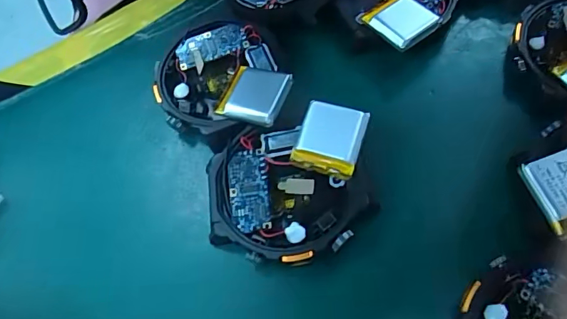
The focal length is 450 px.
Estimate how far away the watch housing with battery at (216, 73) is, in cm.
16.8
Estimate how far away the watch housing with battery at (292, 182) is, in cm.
14.8
